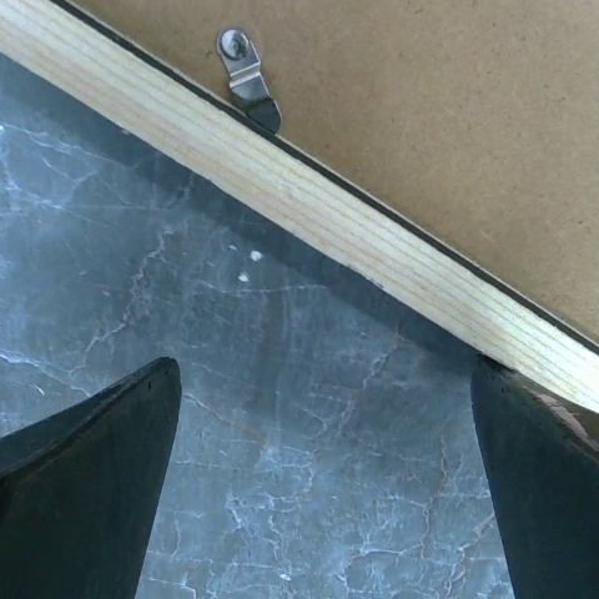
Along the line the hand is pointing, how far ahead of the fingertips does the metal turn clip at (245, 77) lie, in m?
0.034 meters.
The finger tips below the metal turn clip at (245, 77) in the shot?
Yes.
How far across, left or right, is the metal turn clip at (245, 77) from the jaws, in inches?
0.7 inches to the left.
